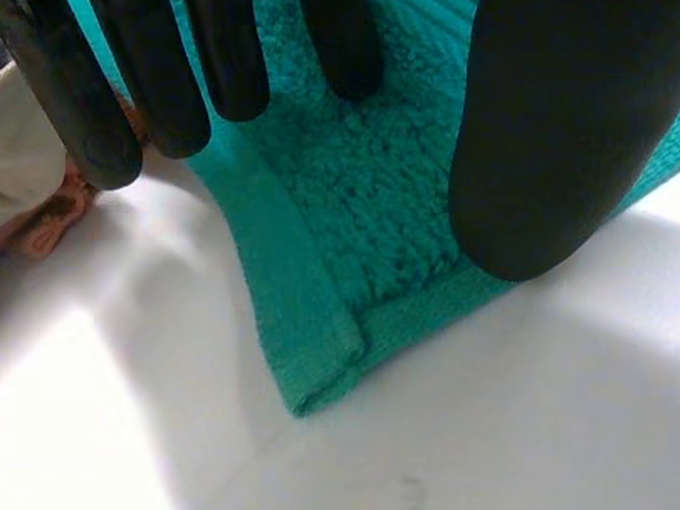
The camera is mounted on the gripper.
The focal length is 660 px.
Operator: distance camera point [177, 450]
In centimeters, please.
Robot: Approximately 12.2 cm.
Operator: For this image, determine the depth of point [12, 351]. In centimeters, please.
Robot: Estimated at 17.2 cm.
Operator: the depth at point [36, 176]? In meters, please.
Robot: It's 0.172 m away.
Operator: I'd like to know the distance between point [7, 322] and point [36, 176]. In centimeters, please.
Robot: Around 4.4 cm.
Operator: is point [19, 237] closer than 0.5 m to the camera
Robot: Yep.
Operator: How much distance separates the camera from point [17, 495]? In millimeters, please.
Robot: Estimated at 130 mm.
